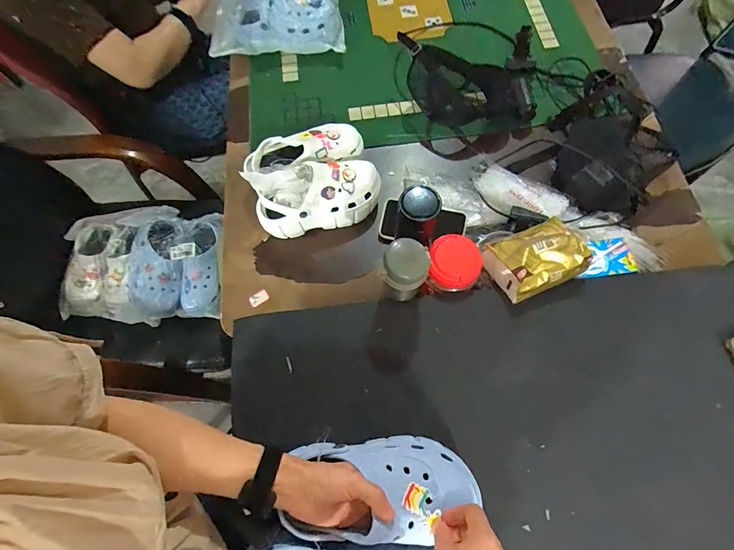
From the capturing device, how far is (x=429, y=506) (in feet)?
1.344

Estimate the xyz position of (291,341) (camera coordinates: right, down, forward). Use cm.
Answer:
(-11.9, 10.5, 58.0)

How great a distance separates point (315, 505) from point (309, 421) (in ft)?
0.529

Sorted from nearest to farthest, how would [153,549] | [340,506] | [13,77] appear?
1. [153,549]
2. [340,506]
3. [13,77]

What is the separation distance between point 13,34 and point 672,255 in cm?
136.3

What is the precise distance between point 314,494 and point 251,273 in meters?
0.437

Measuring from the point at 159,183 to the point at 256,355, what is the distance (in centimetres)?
123.1

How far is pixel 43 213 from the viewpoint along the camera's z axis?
0.926m

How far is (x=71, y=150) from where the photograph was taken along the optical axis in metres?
0.903

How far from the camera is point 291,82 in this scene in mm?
903

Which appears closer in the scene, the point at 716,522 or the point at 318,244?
the point at 716,522

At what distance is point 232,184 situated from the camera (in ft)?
2.494

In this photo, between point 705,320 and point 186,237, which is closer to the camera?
point 705,320

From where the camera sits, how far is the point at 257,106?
0.977m

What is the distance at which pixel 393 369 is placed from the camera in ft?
1.856

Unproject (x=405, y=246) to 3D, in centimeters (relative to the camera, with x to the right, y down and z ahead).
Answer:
(5.2, -3.8, 49.5)

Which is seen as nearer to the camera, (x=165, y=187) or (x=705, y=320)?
(x=705, y=320)

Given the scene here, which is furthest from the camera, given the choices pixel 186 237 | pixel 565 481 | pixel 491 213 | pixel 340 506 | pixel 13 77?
pixel 13 77

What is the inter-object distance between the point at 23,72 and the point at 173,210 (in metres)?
0.402

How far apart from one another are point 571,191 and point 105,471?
2.683ft

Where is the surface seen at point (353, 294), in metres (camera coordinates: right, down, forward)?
(-0.027, 0.037, 0.720)

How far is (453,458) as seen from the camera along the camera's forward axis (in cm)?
44.7

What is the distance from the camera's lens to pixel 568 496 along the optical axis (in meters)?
0.480
